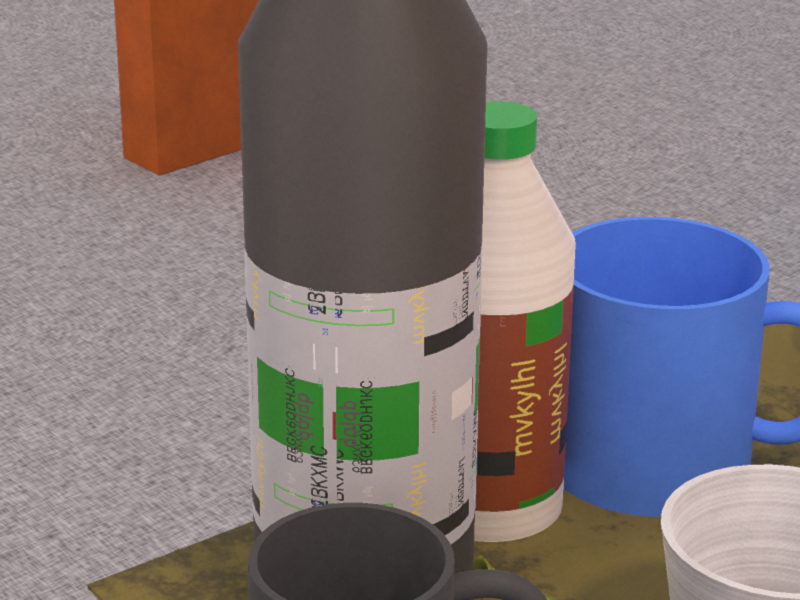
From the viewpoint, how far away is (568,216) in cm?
322.4

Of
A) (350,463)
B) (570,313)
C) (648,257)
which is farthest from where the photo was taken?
(648,257)

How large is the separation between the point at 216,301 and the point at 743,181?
0.962 meters

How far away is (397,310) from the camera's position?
707 mm

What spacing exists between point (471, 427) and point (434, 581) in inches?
2.77

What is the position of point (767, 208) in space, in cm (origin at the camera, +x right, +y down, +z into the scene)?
(59.8, -14.9, 325.7)

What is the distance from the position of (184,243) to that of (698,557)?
2.427 meters

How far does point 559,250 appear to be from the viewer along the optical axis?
0.797 metres

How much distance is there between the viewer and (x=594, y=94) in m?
3.718

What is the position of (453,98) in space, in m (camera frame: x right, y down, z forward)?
(0.018, -0.069, 0.684)

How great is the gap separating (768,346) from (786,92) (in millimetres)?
2815

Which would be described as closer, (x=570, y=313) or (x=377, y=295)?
(x=377, y=295)

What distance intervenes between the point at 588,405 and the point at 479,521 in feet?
0.223

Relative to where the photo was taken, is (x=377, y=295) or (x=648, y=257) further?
(x=648, y=257)

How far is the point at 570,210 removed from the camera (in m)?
3.245

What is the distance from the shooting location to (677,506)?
72.8 centimetres

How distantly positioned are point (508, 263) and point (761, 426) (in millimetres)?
161

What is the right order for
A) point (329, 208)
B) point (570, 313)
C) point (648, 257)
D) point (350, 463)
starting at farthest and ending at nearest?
point (648, 257), point (570, 313), point (350, 463), point (329, 208)

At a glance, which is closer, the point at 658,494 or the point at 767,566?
the point at 767,566

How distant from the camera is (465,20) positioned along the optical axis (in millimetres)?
692

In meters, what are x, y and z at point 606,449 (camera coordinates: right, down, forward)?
(0.088, 0.064, 0.853)

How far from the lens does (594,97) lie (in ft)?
12.154

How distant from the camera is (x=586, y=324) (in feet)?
2.741
